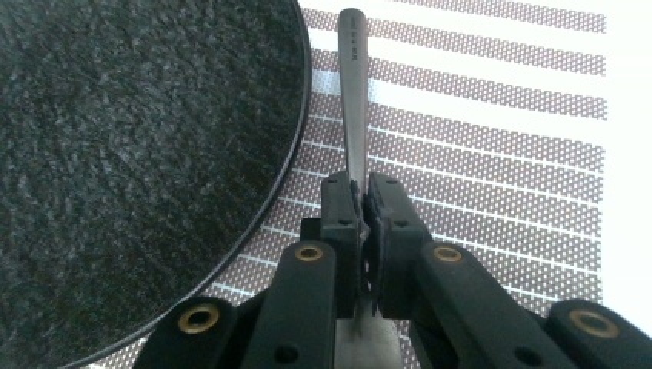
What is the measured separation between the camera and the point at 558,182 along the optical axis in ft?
0.42

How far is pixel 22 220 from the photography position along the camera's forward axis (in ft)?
0.42

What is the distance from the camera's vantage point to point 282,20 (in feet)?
0.43

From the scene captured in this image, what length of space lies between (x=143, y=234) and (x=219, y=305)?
7.7 cm

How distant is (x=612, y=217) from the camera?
12.3 cm

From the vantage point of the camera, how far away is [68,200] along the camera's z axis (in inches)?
5.06

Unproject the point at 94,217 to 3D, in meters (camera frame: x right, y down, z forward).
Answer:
(-0.087, 0.013, 0.126)

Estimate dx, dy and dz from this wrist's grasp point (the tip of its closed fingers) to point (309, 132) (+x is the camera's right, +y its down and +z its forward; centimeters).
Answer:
(-1.5, -2.8, 2.7)

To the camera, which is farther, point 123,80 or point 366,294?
point 123,80

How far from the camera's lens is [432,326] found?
0.07m

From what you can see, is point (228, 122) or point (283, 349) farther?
point (228, 122)

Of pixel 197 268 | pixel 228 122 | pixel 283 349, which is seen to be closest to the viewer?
pixel 283 349

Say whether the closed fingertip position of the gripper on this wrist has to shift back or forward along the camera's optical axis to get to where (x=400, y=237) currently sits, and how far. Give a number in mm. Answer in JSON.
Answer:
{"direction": "back", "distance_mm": 37}

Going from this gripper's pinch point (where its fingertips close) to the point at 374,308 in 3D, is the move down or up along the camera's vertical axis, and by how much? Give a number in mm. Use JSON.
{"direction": "down", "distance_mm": 23}

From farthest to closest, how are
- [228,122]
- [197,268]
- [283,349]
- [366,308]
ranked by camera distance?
[228,122], [197,268], [366,308], [283,349]

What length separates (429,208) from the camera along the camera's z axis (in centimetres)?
12.8

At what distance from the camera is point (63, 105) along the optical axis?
14.1cm

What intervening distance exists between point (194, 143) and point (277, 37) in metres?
0.05

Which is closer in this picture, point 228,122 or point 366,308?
point 366,308

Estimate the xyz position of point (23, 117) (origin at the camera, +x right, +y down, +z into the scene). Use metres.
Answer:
(-0.128, -0.028, 0.140)

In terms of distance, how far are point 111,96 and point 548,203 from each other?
0.18m

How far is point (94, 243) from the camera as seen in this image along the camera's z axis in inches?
4.77

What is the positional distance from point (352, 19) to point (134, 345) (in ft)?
0.46

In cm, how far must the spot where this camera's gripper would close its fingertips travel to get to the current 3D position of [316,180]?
2.6

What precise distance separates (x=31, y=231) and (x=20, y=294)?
0.077 ft

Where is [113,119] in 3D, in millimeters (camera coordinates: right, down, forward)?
(-88, -27, 138)

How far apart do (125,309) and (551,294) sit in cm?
14.3
